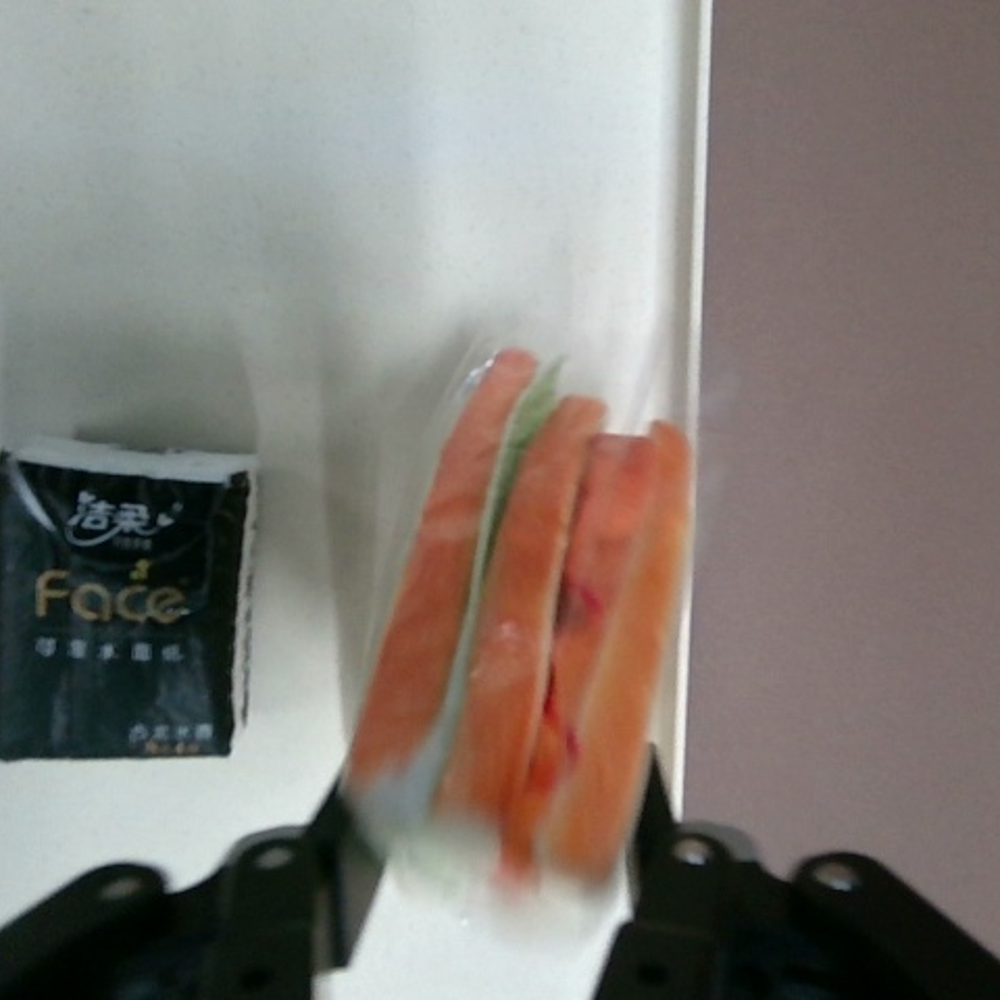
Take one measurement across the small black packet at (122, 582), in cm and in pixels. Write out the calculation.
Real size ≈ 7.0 cm
Edge pixels: (121, 756), (124, 460)
Apparent size = √((124 - 121)² + (756 - 460)²) = 296 px
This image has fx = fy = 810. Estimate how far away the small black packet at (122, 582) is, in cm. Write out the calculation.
Distance = focal length · real size / apparent size = 810 · 7.0 / 296 = 19.2 cm
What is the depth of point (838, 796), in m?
0.27
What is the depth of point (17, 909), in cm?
21.6
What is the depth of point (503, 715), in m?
0.12
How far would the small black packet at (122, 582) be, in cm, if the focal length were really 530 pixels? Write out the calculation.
Distance = focal length · real size / apparent size = 530 · 7.0 / 296 = 12.5 cm
